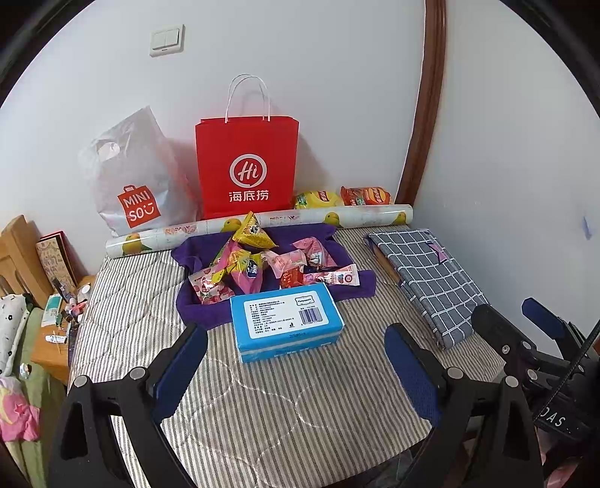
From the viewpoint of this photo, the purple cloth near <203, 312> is 0.34m away.
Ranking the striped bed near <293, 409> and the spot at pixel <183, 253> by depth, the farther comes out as the spot at pixel <183, 253>.
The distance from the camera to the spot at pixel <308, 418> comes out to 0.26m.
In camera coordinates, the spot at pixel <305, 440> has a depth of 0.24m.
